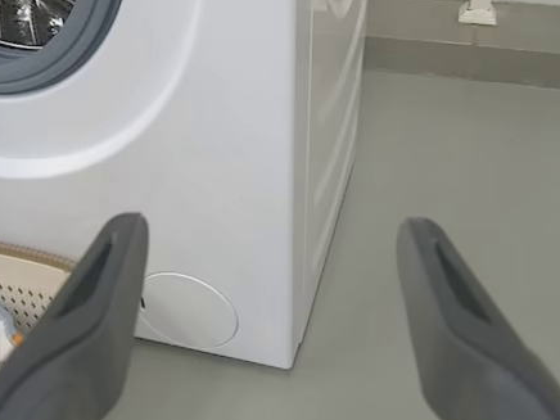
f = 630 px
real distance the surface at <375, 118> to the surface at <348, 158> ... 22.3 centimetres.
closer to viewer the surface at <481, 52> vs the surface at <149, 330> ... The surface at <149, 330>.
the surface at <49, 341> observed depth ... 7.3 centimetres.
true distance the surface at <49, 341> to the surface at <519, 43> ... 121.7 centimetres.
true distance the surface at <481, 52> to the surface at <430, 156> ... 30.1 centimetres.
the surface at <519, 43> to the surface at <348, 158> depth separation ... 28.6 centimetres.
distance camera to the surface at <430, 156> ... 98.1 centimetres.
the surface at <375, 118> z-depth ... 106.7 centimetres.
